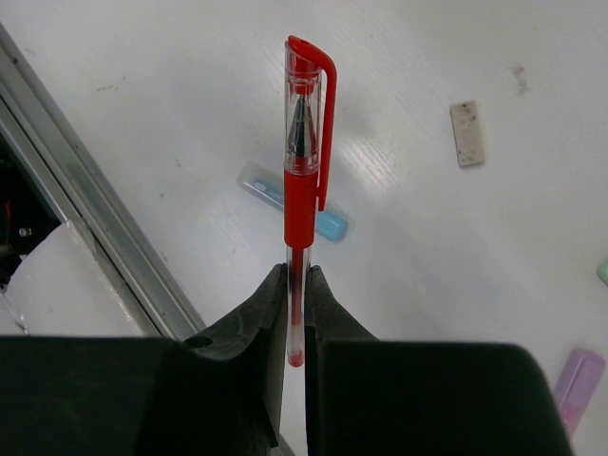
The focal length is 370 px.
### From where the camera is, is the spot at pixel (89, 318) the more distant one compared to the spot at pixel (522, 340)? Reply YES or NO.
YES

### What depth would a depth sensor at the camera report for the spot at pixel (153, 211)? Roughly is fine.
Around 16 in

### How far away from the viewer does the spot at pixel (62, 300) sit? Roughly is fine.
Around 17 in

